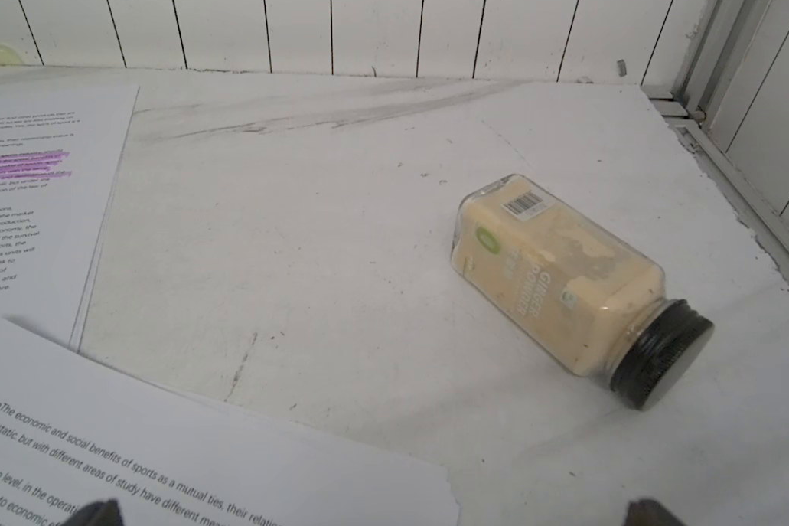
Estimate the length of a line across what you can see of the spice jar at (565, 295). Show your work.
Real size ≈ 5.4 cm
Opposite edges: (531, 340), (613, 234)
Size in the image = √((613 − 531)² + (340 − 234)²) = 134 px
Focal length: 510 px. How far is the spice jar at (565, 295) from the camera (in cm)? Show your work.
Distance from the camera = focal length × real size / size in the image = 510 × 5.4 / 134 = 20.6 cm
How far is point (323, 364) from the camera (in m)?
0.222
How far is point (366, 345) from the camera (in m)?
0.230
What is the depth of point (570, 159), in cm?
34.3
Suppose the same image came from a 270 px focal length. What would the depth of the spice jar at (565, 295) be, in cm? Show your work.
Distance from the camera = focal length × real size / size in the image = 270 × 5.4 / 134 = 10.9 cm
